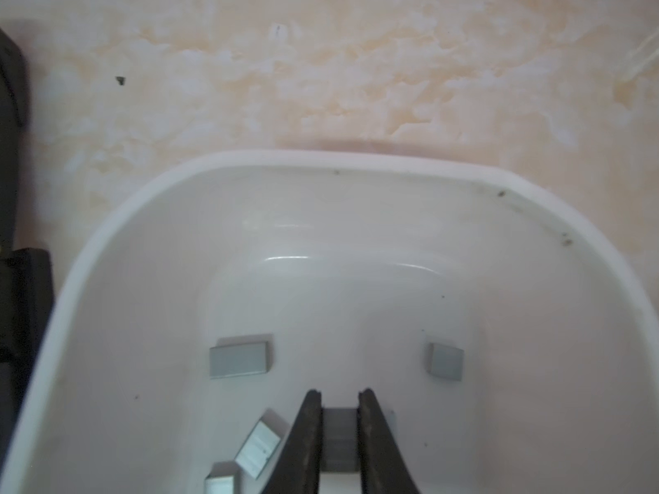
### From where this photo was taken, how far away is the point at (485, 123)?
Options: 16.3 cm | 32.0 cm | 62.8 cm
16.3 cm

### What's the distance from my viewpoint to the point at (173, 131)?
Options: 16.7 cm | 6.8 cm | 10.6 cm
16.7 cm

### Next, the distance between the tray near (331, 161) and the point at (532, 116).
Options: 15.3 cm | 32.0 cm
15.3 cm

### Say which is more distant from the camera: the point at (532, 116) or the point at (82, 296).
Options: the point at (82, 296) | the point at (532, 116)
the point at (532, 116)

